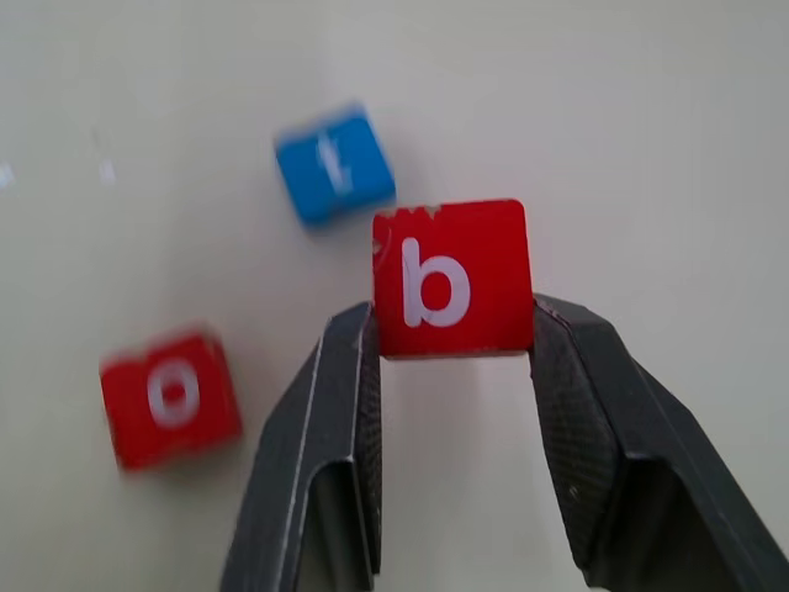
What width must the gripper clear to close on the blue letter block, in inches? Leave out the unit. 1.2
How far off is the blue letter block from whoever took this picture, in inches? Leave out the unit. 5.6
